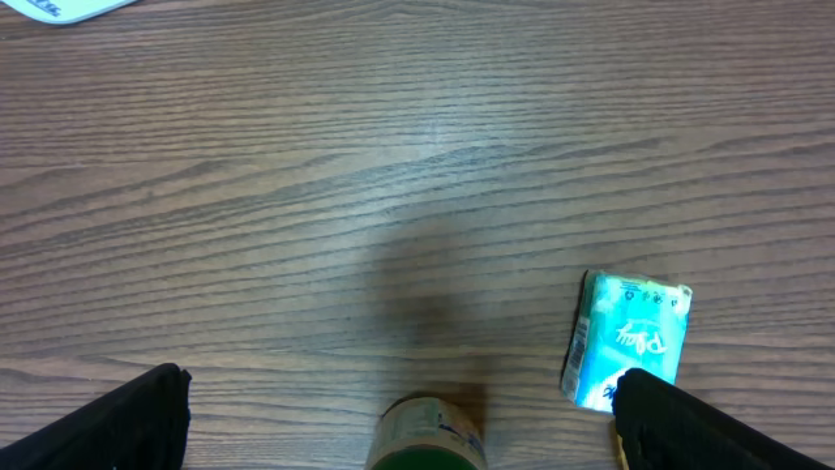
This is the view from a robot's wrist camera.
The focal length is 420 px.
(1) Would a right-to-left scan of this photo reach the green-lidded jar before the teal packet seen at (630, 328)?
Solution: No
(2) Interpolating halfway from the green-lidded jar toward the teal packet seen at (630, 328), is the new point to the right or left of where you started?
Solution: Right
